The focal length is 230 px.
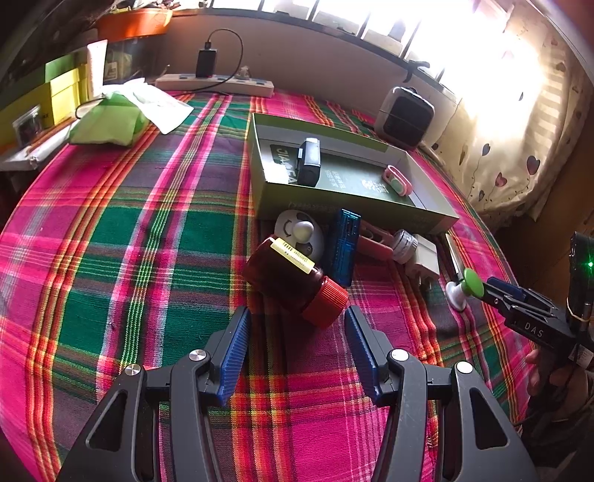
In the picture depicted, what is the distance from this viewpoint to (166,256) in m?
0.133

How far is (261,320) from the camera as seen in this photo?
0.129 meters

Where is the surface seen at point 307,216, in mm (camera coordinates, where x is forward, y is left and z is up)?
(164, -8, 26)

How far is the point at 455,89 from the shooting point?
1.523 ft

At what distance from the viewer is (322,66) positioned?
18.34 inches

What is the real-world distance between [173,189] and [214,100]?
27.0 cm

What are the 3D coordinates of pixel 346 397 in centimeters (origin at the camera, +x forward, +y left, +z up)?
(11.2, -2.9, -8.5)

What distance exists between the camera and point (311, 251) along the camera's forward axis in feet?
0.497

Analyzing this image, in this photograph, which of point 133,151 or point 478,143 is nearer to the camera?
point 133,151

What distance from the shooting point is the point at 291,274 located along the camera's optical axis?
0.118 meters

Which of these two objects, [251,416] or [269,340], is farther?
[269,340]

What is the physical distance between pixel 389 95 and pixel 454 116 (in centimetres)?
32.8

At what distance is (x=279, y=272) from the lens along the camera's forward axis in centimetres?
11.8

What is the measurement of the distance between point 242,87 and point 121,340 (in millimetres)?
474

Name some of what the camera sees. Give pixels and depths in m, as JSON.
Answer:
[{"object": "red-capped bottle", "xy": [293, 278], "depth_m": 0.118}]

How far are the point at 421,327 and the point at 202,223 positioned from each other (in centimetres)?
18.8

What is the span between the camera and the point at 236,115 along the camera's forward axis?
0.288m

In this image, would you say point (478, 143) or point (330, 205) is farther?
point (478, 143)
